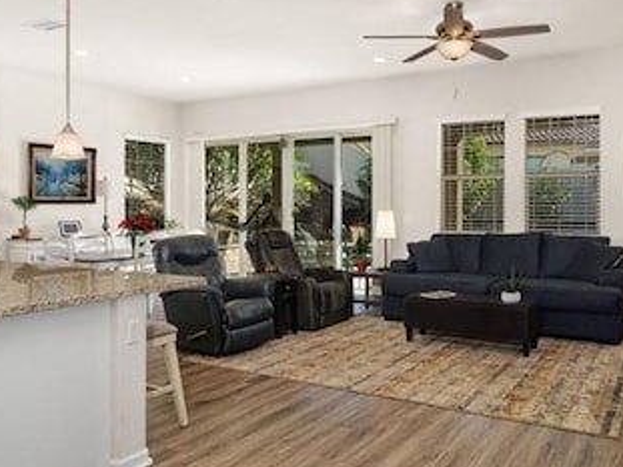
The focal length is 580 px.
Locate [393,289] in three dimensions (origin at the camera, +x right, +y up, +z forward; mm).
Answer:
(959, -621, 6650)

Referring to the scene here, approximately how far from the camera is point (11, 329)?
259 cm

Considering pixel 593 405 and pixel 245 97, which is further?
pixel 245 97

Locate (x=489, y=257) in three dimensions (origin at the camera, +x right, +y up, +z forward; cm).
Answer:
(210, -27, 669)

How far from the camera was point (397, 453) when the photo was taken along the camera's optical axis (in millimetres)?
3179

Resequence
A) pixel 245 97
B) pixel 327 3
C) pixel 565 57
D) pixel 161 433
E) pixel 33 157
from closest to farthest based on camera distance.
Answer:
pixel 161 433 → pixel 327 3 → pixel 565 57 → pixel 33 157 → pixel 245 97

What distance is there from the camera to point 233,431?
3.54 meters

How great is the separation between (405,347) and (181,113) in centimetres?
625

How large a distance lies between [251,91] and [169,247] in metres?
4.18

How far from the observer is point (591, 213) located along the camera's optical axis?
21.4 ft

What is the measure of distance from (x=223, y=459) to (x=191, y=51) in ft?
15.2

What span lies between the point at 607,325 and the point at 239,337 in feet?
11.1

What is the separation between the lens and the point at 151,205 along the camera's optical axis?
947cm

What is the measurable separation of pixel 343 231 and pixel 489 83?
2970 millimetres

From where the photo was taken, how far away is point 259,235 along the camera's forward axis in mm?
6729

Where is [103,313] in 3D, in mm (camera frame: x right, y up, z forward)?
(-998, -377, 2957)

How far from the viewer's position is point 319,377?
454 cm

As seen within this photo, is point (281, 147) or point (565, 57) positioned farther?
point (281, 147)

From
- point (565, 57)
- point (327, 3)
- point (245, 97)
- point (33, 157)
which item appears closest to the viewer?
point (327, 3)

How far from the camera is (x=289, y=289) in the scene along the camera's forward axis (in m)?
6.07

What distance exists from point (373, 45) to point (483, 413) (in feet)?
13.1

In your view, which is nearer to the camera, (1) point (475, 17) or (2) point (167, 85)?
(1) point (475, 17)

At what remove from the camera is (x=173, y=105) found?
9770mm
